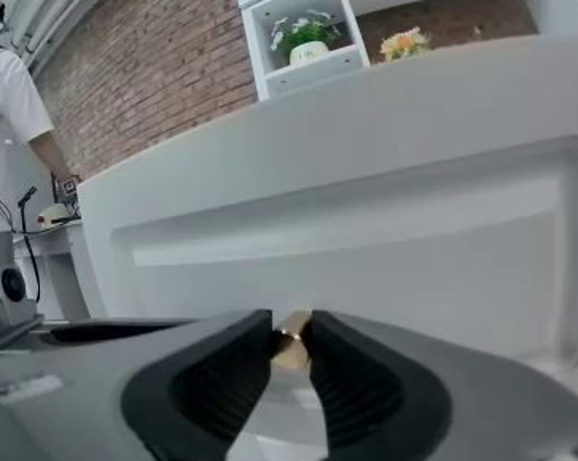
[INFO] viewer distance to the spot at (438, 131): 0.073 m.
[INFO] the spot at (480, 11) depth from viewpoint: 0.514 m.
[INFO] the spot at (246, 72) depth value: 0.865 m.
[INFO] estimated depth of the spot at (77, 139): 1.341 m.
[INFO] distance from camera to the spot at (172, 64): 0.961 m.
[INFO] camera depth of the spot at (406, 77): 0.073 m.
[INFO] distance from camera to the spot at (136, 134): 1.128 m.
